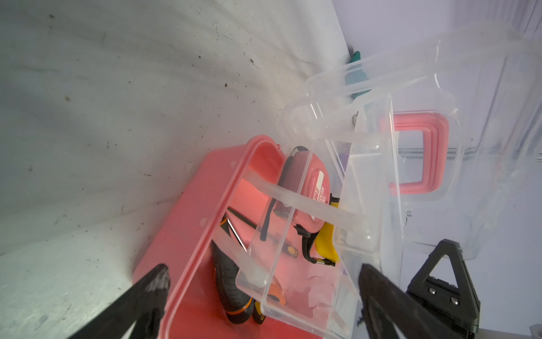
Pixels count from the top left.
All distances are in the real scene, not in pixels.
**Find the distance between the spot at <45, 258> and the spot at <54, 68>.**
11.0 cm

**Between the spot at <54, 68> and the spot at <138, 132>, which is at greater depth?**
the spot at <138, 132>

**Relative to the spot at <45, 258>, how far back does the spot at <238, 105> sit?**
10.7 cm

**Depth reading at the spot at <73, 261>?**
12.7 cm

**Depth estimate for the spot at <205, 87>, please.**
19.1 cm

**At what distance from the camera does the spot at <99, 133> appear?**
13.3 cm

